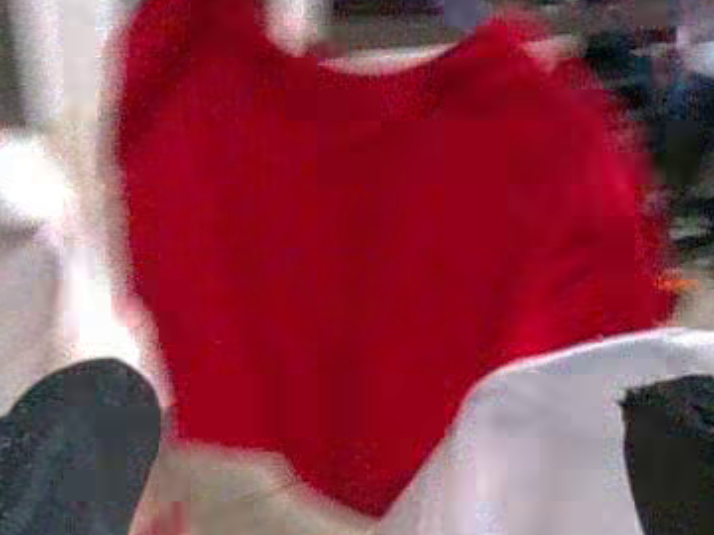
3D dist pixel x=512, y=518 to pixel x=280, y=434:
25.1 centimeters
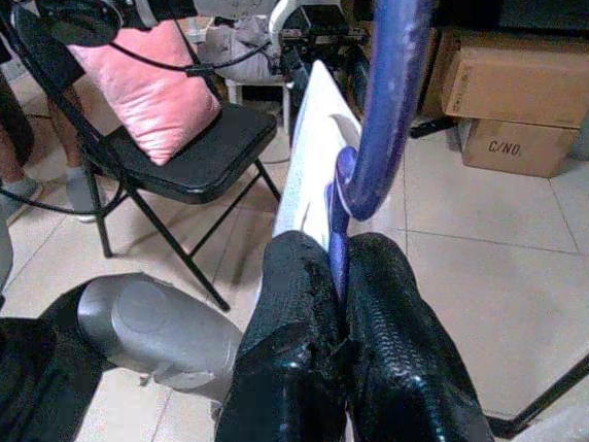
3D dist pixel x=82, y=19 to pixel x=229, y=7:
12.0 centimeters
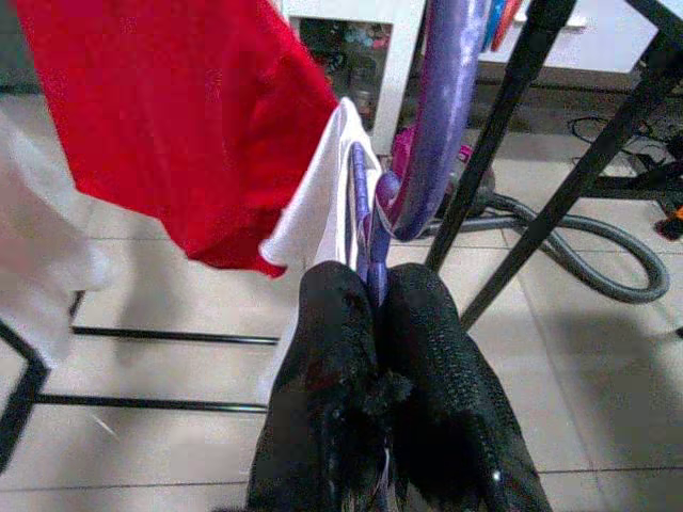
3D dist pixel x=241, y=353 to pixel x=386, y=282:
81.0 centimeters
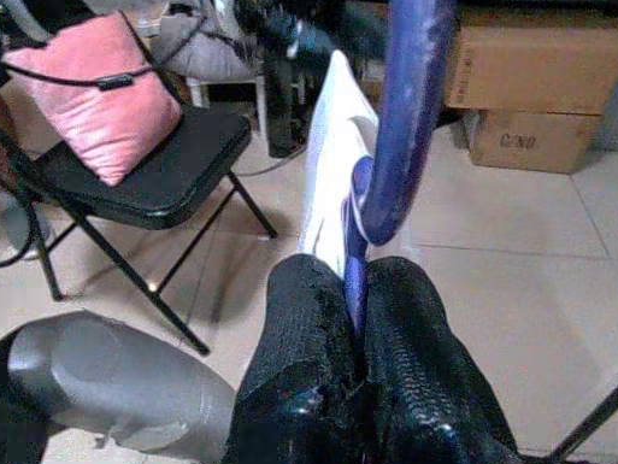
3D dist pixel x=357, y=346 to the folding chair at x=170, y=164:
90.6 centimeters
